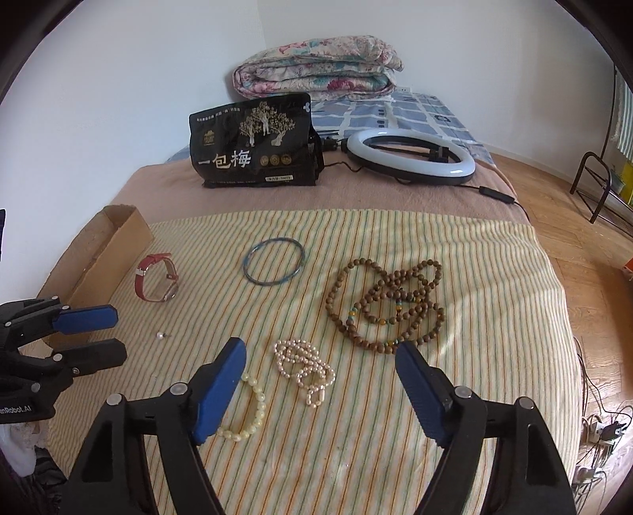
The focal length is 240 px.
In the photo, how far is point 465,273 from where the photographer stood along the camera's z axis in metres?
0.226

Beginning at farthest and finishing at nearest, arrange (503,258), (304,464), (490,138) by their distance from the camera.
(490,138) → (503,258) → (304,464)

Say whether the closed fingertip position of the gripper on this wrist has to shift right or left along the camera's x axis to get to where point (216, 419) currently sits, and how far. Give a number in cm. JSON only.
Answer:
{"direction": "left", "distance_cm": 3.7}

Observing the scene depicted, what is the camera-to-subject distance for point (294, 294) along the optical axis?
0.237 m

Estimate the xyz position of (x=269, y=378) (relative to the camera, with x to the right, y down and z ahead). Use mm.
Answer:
(-41, 86, 188)

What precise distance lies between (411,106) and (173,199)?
0.969 m

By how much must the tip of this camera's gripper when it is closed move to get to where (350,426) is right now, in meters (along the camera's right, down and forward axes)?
(0.023, 0.077, 0.028)

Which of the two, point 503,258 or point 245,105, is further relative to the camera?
point 245,105

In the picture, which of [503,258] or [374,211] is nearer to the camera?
[503,258]

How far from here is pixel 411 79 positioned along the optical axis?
999 millimetres

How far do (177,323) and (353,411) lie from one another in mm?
198

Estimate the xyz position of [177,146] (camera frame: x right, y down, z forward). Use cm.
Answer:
(-52.6, -48.0, 70.3)

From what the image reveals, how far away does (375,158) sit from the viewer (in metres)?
0.346

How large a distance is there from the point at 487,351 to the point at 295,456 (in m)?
0.185

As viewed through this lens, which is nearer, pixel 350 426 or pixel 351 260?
pixel 350 426

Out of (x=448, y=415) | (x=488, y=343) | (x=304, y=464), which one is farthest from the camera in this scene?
(x=488, y=343)

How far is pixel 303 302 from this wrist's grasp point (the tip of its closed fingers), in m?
0.103

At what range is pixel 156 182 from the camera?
19.63 inches

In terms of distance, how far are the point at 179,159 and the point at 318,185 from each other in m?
0.557

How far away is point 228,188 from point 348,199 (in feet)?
0.728

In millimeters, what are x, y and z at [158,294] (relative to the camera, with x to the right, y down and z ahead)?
(-194, 23, 249)

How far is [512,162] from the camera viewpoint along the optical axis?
3.574 ft

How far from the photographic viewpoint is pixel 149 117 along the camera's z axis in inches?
21.01

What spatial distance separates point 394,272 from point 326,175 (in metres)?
0.236

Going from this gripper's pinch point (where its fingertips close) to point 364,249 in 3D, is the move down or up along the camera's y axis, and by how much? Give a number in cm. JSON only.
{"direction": "up", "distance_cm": 6.5}

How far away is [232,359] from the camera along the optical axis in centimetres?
9.5

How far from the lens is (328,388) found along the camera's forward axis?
0.178 metres
